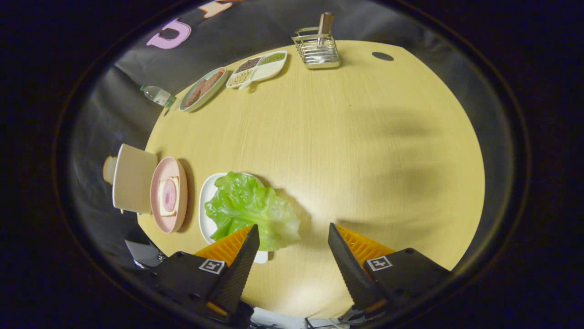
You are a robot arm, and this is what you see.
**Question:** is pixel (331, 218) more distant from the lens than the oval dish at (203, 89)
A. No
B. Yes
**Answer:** A. No

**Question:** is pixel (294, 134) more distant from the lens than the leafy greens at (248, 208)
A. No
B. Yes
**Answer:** B. Yes

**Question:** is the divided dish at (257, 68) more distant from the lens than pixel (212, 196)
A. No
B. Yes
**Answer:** B. Yes

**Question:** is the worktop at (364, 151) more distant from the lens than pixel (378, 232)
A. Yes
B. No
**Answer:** A. Yes

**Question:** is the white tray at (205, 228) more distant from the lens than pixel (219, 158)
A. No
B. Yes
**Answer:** A. No

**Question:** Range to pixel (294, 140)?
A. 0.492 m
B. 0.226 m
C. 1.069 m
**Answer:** B. 0.226 m

